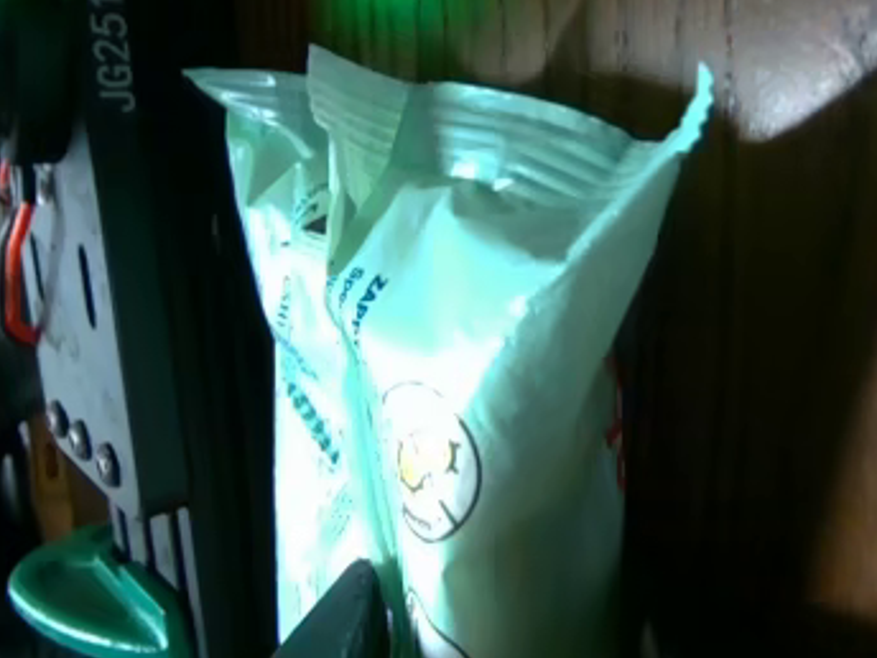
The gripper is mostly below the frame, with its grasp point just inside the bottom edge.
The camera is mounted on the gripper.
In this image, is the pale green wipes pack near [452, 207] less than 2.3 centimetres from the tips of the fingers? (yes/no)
No.
